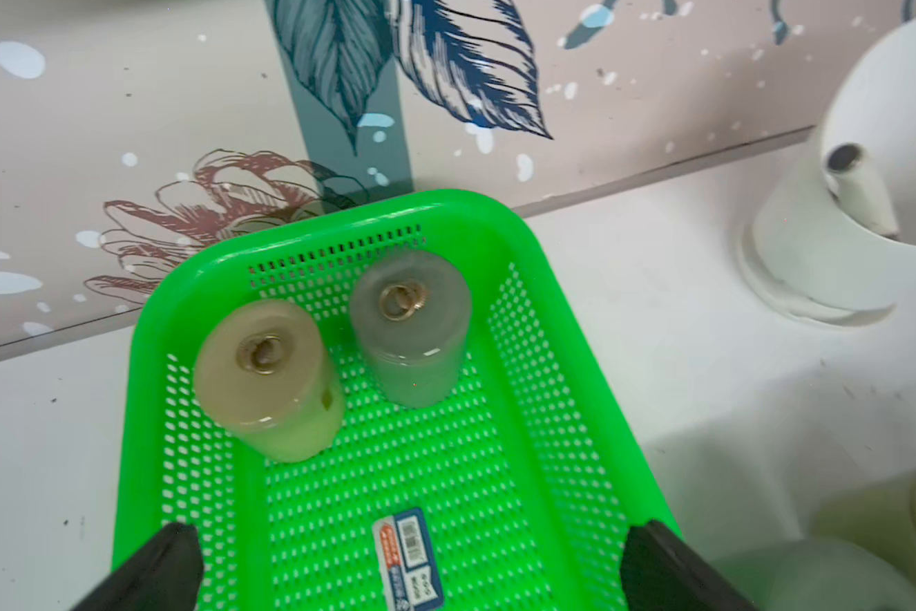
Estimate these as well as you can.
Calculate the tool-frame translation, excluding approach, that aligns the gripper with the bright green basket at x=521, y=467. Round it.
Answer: right by 7 cm, down by 17 cm
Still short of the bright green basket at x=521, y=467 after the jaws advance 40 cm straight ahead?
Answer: no
